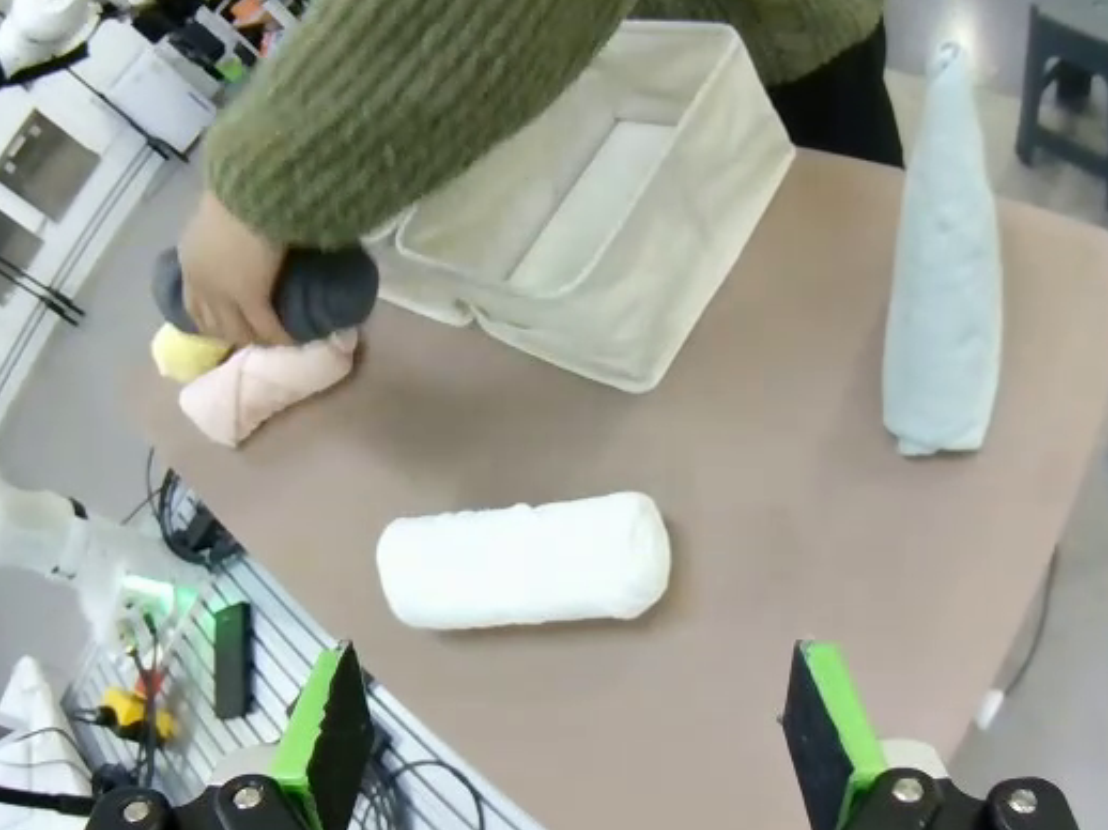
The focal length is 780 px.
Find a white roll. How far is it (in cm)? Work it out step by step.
Position in the image: (520, 559)
Edge pixels: (518, 503), (531, 624)
Apparent size = sqrt((531 - 518)^2 + (624 - 503)^2) = 122 px
Physical size ≈ 8.6 cm
Depth = focal length * physical size / apparent size = 780 * 8.6 / 122 = 55.0 cm
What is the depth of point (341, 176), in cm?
35.5
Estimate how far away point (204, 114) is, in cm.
369.2
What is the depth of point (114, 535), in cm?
97.2
